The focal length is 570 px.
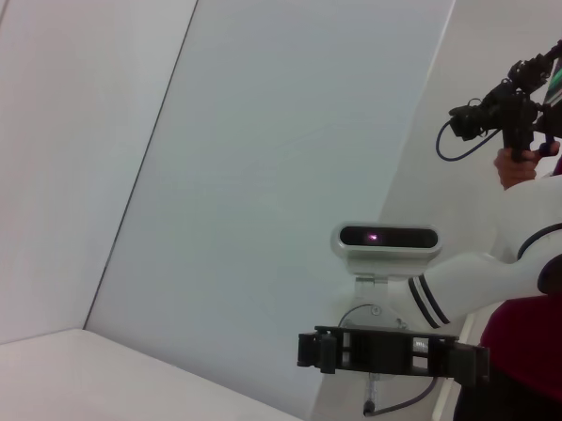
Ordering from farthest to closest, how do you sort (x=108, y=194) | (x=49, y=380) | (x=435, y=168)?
(x=435, y=168) > (x=108, y=194) > (x=49, y=380)

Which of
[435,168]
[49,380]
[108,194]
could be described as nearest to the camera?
[49,380]

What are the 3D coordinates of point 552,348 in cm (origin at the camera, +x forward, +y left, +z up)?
(107.1, -49.8, -25.4)

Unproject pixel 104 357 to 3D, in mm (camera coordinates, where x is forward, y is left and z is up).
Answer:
(839, 258, -217)

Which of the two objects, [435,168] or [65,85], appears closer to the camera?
[65,85]

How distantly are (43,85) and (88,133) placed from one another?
0.120 metres

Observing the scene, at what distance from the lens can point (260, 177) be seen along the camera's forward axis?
94.5cm

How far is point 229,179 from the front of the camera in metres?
0.949

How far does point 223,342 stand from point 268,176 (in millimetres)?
282

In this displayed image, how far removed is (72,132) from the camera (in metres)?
0.758

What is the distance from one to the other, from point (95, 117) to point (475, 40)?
5.284 ft

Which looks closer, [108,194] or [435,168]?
[108,194]

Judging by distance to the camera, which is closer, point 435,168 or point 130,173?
point 130,173

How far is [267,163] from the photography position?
0.946m

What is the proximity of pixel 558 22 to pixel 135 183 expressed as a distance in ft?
5.593

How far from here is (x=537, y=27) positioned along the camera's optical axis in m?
2.018

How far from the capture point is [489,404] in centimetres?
117.3

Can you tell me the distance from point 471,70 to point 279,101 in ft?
4.235

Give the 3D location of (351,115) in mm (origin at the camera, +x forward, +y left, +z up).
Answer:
(942, -115, 156)

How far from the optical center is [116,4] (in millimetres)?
778

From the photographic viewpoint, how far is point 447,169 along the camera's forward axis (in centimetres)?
199.4

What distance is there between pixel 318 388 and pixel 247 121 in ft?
1.478

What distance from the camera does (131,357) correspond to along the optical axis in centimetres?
88.1
